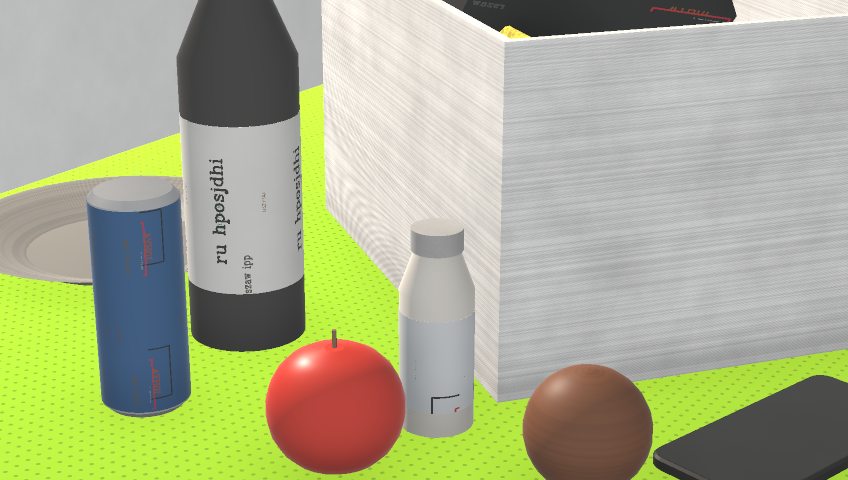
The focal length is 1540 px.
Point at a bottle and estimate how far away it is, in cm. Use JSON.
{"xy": [437, 331], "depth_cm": 86.0}
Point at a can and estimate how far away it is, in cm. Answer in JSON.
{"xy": [139, 295], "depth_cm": 87.6}
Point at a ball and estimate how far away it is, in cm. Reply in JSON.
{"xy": [587, 425], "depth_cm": 78.4}
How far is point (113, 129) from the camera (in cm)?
147.6
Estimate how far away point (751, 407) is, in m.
0.90
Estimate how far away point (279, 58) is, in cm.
94.4
